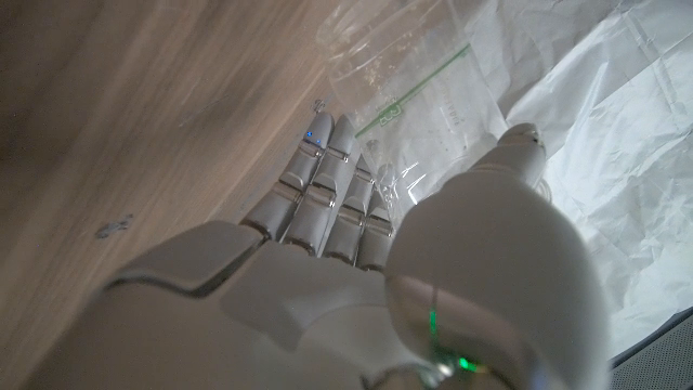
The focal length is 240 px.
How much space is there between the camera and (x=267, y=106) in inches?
8.91

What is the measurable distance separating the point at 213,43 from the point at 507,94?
1.916ft

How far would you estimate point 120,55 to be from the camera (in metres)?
0.101

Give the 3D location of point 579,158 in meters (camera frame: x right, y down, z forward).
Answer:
(0.503, -0.091, 0.528)

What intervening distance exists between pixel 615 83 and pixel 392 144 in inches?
25.63

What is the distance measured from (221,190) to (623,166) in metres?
0.801

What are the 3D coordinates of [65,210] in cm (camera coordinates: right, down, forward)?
(-15.8, 0.4, 13.3)

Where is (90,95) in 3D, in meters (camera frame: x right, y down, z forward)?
(-0.111, -0.042, 0.102)

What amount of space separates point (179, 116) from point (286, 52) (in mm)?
91

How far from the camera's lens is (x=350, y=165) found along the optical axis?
0.137m

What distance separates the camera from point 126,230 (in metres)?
0.189

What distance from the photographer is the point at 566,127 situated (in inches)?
19.68

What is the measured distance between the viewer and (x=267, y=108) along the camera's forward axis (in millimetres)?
229

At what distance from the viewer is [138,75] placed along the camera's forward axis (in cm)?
11.2

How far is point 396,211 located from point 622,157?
0.707m

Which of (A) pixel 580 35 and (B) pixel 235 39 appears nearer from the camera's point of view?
(B) pixel 235 39

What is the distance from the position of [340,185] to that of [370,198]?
0.063ft

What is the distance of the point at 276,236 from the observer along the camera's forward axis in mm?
105

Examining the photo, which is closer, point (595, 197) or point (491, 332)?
point (491, 332)

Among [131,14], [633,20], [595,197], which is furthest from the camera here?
[595,197]

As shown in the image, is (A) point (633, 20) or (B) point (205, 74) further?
(A) point (633, 20)

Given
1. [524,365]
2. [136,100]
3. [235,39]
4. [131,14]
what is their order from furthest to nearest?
1. [235,39]
2. [136,100]
3. [131,14]
4. [524,365]

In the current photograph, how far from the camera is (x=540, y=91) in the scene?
0.502m
